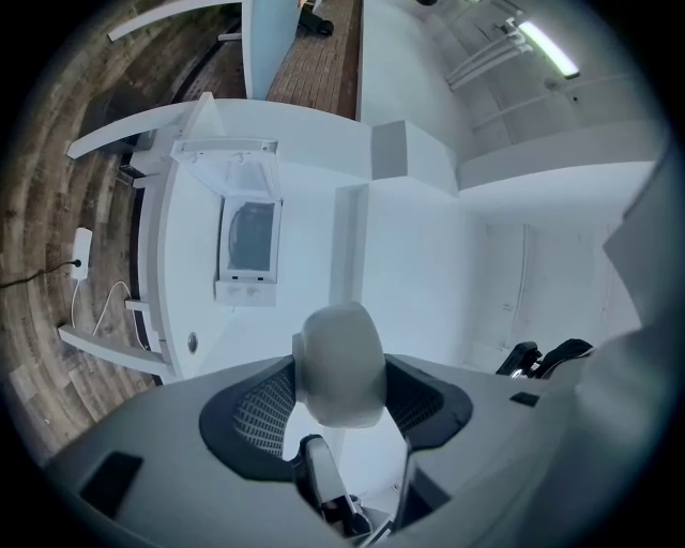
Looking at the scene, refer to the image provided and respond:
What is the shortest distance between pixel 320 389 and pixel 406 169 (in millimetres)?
953

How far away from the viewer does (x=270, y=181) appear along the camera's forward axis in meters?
0.399

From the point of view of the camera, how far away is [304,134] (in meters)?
0.658

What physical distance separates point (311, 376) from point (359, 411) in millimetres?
39

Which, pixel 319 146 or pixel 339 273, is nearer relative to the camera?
pixel 319 146

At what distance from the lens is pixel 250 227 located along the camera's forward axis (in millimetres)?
563

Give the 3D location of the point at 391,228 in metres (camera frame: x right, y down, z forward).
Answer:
(0.295, -0.273, 0.927)

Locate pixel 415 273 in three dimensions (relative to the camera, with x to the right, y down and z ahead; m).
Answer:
(0.502, -0.003, 1.041)

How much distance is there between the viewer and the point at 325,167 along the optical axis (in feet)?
2.368

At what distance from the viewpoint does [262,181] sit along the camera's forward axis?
39.9 cm

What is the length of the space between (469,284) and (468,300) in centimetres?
16.7

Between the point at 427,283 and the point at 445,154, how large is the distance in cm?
91.7

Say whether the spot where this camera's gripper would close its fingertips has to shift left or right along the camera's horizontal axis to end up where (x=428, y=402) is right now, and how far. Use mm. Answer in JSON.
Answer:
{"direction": "right", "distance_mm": 32}

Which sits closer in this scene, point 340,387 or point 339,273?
point 340,387

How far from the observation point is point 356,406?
0.086 m

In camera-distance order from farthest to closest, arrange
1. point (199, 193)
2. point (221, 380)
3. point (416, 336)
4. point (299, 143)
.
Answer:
point (416, 336), point (299, 143), point (199, 193), point (221, 380)

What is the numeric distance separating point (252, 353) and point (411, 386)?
3.601ft

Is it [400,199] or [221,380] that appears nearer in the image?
[221,380]

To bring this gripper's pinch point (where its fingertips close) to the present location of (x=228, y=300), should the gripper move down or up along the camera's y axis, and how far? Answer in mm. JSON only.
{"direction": "down", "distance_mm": 47}

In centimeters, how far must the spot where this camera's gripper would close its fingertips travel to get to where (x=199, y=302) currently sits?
54.6

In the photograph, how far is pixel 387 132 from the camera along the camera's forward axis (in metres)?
0.744

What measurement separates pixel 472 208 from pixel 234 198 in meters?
1.667

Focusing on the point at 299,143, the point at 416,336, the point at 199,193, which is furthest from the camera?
the point at 416,336

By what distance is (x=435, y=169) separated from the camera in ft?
2.623

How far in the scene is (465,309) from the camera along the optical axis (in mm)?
1360

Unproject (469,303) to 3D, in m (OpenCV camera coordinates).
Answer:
(1.292, 0.301, 1.378)

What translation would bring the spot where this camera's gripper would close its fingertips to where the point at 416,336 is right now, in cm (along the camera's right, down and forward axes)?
(56.5, 42.8, 101.6)
